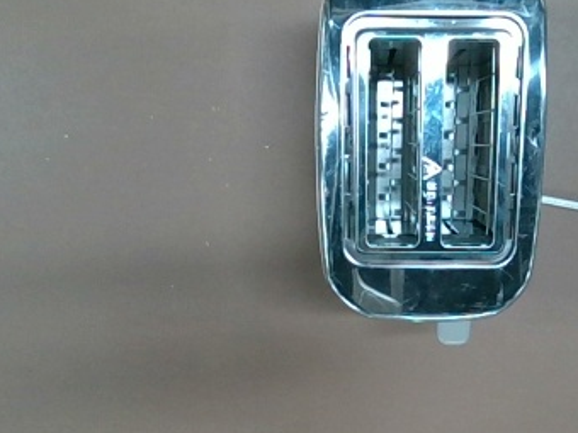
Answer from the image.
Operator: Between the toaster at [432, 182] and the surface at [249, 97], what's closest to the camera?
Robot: the toaster at [432, 182]
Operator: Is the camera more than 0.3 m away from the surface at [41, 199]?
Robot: yes
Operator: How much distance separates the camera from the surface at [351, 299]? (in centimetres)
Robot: 46.3 cm
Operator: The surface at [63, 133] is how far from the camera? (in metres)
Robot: 0.654 m
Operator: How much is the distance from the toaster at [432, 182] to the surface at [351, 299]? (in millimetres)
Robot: 100 mm
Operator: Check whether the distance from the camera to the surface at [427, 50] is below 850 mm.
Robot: yes
